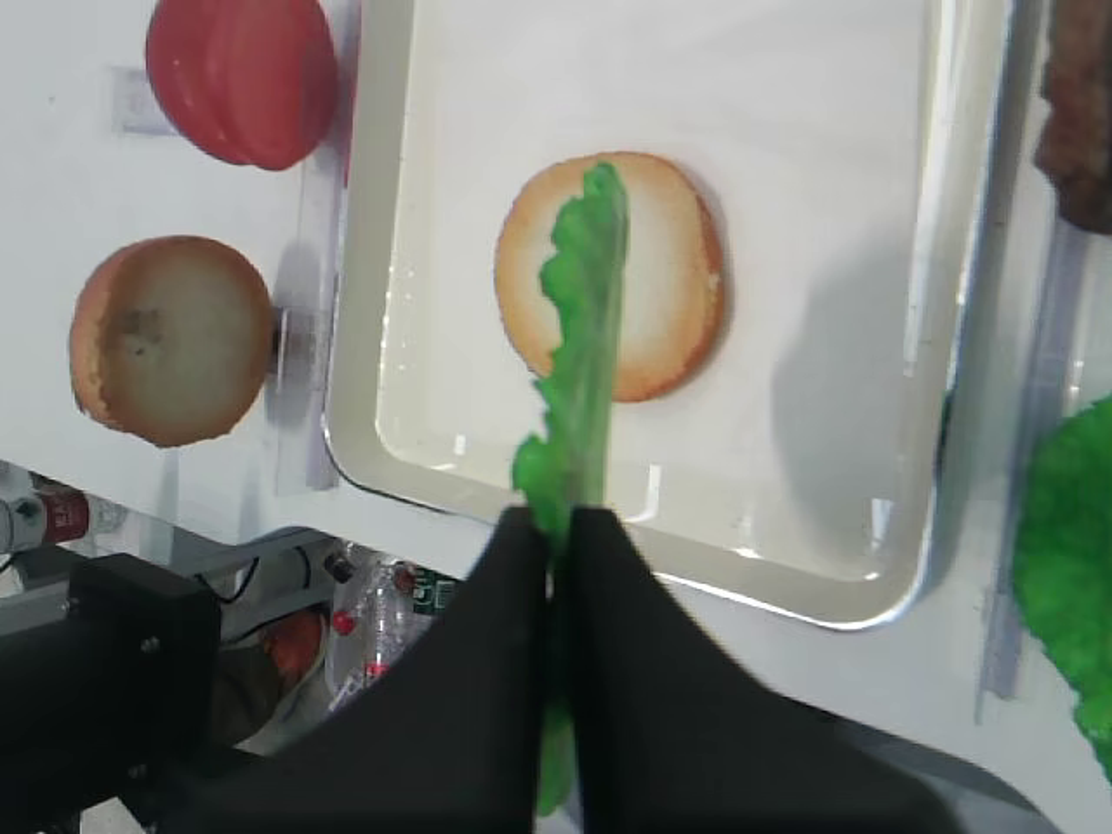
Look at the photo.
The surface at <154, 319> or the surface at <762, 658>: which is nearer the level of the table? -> surface at <762, 658>
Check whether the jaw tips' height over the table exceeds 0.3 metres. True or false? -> false
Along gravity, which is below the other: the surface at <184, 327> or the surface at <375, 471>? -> surface at <375, 471>
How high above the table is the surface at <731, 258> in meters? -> 0.000
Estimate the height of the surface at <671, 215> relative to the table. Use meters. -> 0.017
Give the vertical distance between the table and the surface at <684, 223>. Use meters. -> 0.017
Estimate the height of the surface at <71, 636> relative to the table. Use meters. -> 0.042
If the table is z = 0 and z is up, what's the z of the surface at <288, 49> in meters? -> 0.045
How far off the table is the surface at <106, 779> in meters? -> 0.042
